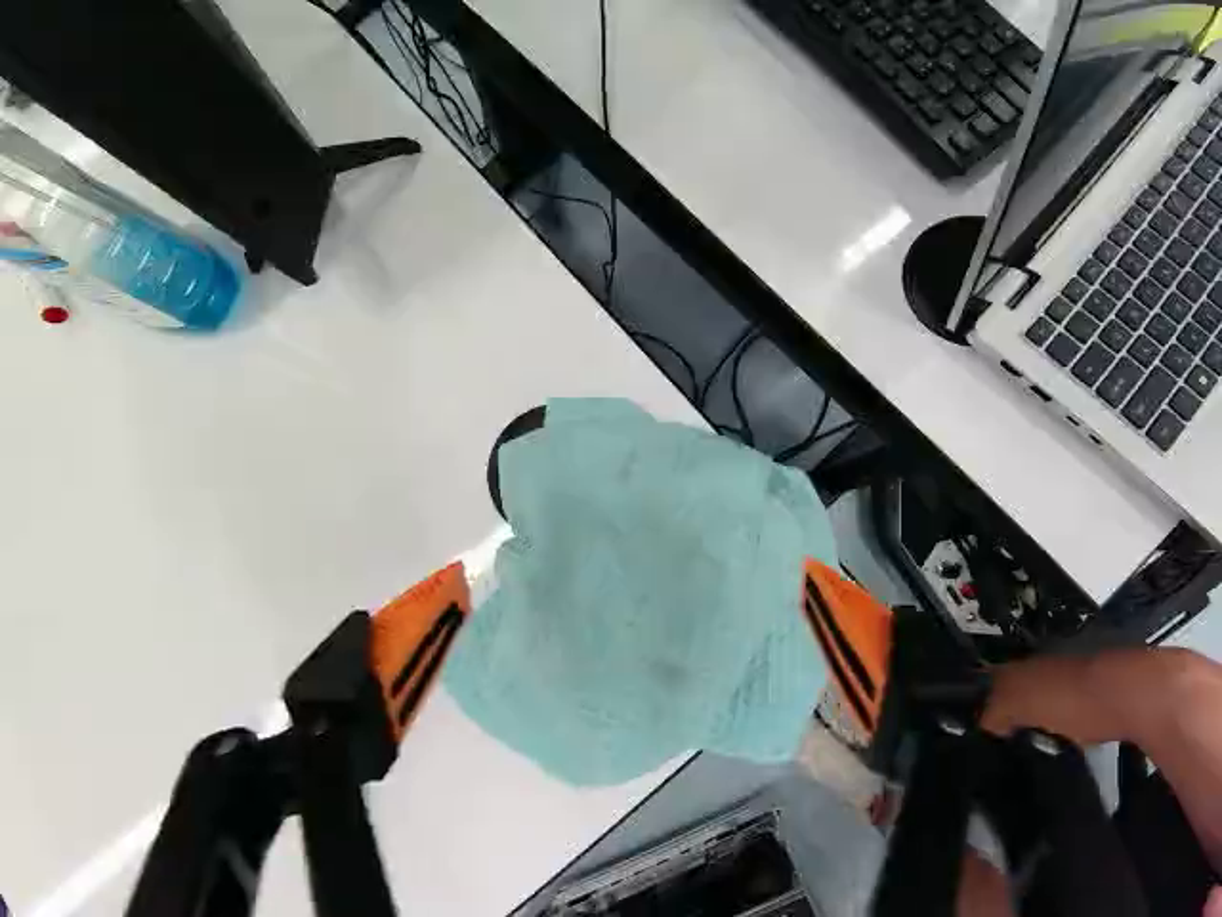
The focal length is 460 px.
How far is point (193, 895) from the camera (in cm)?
7.9
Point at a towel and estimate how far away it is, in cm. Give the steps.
Pixel: (638, 574)
Endpoints: (606, 786), (696, 428)
Size in the image = √((696 - 606)² + (786 - 428)²) = 369 px
True size ≈ 20.8 cm
Depth = focal length · true size / size in the image = 460 · 20.8 / 369 = 25.9 cm
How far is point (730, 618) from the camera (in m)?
0.239
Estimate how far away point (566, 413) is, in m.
0.285
